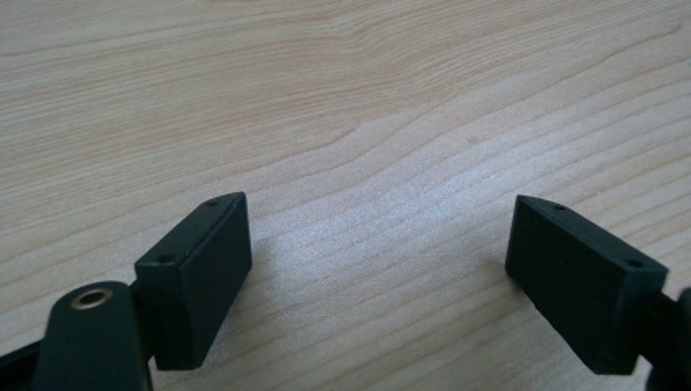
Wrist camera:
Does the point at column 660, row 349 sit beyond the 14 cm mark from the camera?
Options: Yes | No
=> No
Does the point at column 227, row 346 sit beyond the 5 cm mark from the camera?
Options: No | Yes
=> Yes
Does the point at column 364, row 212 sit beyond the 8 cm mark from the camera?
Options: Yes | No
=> Yes
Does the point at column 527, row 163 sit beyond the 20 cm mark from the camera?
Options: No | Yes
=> No
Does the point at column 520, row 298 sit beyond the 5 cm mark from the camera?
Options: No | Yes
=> Yes
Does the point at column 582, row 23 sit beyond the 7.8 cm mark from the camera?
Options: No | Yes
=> Yes
